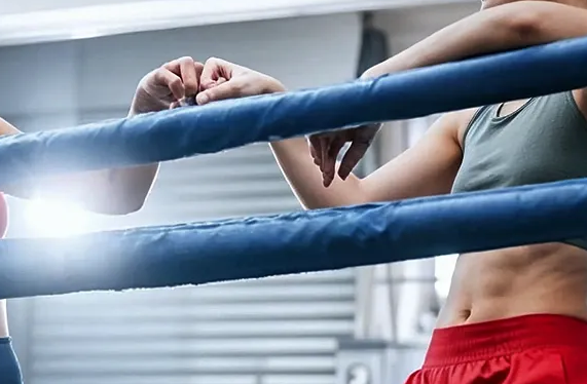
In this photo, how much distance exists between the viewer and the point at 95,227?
641 centimetres

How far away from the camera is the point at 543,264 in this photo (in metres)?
1.55

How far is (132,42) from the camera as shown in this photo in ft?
22.5

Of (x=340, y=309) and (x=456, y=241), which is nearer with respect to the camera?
(x=456, y=241)

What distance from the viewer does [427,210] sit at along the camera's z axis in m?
1.33

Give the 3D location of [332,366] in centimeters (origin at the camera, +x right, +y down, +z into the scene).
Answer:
(18, 80, 637)

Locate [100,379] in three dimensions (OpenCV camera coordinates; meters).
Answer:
(-0.96, 0.94, 6.86)

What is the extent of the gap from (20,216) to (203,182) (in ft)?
3.01

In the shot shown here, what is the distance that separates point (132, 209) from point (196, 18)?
13.4 ft

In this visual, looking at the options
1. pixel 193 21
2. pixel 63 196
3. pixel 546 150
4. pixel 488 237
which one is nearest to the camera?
pixel 488 237

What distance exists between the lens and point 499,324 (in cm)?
154

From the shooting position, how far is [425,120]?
6477 millimetres

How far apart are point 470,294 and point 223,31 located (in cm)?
518

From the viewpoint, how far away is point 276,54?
6490 millimetres

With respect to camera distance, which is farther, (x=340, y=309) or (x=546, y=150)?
(x=340, y=309)

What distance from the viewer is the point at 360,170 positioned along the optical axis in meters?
5.99

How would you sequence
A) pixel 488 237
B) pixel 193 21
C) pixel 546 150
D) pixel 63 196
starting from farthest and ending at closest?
pixel 193 21, pixel 63 196, pixel 546 150, pixel 488 237

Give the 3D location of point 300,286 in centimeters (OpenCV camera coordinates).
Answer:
(3, 45, 653)

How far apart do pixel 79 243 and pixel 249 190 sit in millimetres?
5099

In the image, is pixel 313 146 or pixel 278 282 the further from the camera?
pixel 278 282

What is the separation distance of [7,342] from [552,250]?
72 cm

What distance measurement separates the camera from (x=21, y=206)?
676 centimetres

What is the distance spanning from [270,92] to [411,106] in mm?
346
